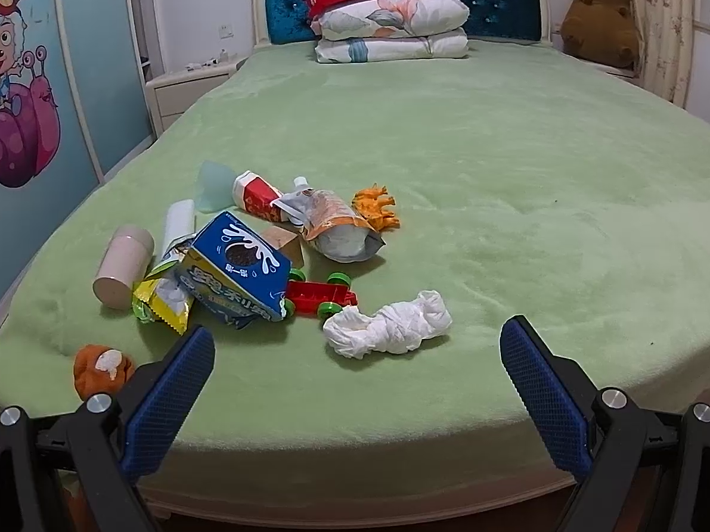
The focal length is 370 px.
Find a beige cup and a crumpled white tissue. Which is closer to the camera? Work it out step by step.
Beige cup: at (123, 267), depth: about 28.6 cm
Crumpled white tissue: at (389, 325), depth: about 24.5 cm
Comparison: 24.5 < 28.6
Closer: crumpled white tissue
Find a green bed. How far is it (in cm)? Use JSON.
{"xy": [563, 198], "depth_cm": 41.5}
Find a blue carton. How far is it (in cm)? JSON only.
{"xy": [235, 271], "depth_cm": 25.2}
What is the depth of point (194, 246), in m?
0.240
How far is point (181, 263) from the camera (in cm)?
25.5
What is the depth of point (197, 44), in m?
1.893
